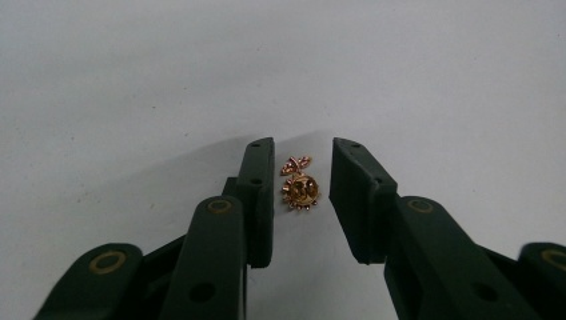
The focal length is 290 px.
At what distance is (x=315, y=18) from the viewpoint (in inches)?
5.07

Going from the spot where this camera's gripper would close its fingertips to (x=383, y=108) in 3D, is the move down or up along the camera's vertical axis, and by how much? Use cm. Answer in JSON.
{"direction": "up", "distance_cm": 2.5}

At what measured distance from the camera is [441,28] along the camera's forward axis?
0.462ft

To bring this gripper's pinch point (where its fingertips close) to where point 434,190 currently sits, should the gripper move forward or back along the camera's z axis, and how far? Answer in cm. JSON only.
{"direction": "forward", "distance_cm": 1.9}

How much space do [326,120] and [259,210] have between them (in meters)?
0.062

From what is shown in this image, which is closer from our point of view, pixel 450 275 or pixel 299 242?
pixel 450 275

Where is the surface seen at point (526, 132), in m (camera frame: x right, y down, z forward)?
(0.122, -0.014, 0.144)

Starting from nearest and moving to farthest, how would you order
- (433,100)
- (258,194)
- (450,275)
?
(450,275) < (258,194) < (433,100)

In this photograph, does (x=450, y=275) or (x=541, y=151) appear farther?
(x=541, y=151)

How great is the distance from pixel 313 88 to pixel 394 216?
0.071m

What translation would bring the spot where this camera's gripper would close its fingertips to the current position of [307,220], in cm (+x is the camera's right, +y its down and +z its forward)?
(0.0, 2.3, 0.6)

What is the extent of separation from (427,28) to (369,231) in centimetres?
11.4

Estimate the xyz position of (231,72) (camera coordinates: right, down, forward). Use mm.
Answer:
(-21, -36, 119)

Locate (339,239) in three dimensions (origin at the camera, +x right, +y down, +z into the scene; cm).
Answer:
(2.3, 3.3, 11.9)

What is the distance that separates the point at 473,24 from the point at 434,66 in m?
0.034

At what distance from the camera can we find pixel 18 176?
101mm

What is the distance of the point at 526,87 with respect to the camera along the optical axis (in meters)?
0.147

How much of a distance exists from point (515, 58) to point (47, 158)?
0.215 m

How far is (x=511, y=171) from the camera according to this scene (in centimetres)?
14.0

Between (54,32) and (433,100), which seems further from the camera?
(433,100)

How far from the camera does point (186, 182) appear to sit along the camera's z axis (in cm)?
11.1

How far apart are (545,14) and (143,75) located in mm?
204

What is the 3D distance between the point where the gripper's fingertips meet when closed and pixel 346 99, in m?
0.037

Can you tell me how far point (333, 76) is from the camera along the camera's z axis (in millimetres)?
127

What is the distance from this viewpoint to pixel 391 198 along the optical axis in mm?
74

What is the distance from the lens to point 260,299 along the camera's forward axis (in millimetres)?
111

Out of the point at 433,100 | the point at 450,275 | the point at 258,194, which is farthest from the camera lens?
the point at 433,100
